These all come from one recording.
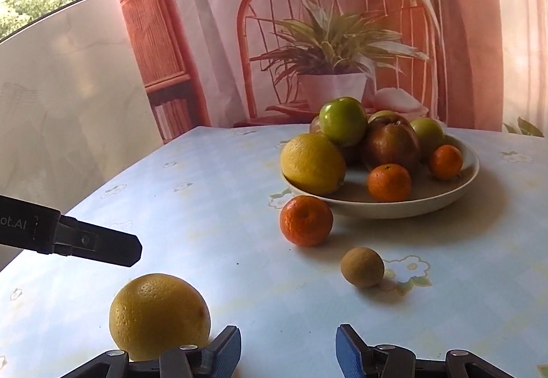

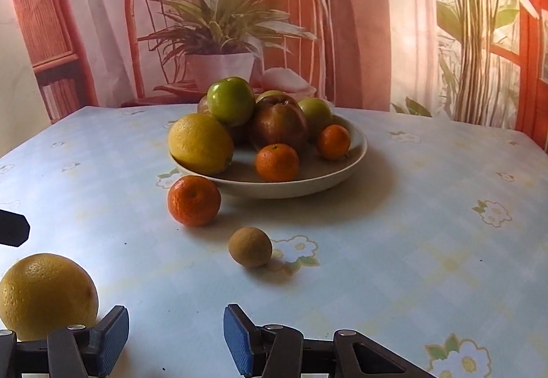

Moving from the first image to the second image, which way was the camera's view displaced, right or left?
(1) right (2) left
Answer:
(1) right
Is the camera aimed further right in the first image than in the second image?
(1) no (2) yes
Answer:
(1) no
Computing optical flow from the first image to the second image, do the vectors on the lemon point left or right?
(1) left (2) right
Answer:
(1) left
